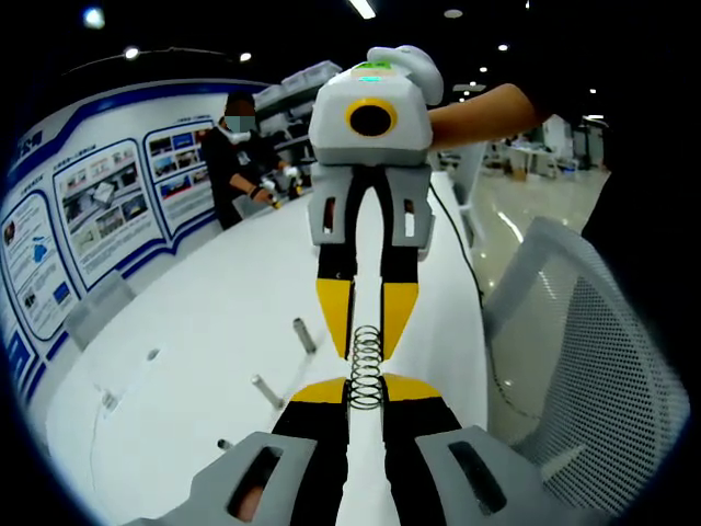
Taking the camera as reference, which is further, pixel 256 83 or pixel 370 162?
pixel 256 83

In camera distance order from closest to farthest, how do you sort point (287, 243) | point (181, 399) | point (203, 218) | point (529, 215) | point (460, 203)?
point (181, 399)
point (287, 243)
point (460, 203)
point (203, 218)
point (529, 215)

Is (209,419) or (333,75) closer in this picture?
(209,419)

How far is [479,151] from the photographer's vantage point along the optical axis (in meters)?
0.869

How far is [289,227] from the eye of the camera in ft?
2.883

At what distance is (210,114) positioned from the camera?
185.1 centimetres

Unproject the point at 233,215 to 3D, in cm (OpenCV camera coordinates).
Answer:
(-80.0, -34.5, 133.1)

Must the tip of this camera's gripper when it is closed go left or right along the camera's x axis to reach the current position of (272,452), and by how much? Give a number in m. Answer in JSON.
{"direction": "left", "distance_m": 0.029}

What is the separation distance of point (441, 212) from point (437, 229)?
150 mm

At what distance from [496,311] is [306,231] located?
651mm

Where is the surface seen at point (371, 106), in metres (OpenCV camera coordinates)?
(0.008, -0.082, 0.097)

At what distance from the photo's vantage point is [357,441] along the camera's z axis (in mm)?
186

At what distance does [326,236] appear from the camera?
0.458ft

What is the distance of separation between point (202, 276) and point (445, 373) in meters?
0.743

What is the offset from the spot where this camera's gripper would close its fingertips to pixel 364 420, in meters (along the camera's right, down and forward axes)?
(0.004, 0.101, 0.091)

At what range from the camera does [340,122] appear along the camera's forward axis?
10.9 centimetres

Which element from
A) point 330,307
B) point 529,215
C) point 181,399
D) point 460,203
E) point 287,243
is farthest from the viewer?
point 529,215

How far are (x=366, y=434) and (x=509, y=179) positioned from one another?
524.2cm

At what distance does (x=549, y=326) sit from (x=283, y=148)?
2.649 meters

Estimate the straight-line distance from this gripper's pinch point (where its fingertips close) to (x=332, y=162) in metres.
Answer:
0.135

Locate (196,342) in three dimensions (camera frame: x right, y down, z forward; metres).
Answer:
(-0.314, 0.144, 0.358)

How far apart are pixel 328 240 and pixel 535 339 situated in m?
0.261

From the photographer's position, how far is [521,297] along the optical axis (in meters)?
0.244

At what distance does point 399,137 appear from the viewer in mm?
118

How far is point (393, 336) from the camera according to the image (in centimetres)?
12.8

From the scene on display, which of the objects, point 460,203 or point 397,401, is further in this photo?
point 460,203

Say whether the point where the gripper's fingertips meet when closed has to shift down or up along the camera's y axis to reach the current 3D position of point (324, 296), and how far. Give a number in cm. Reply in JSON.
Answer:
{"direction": "up", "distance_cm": 4.3}
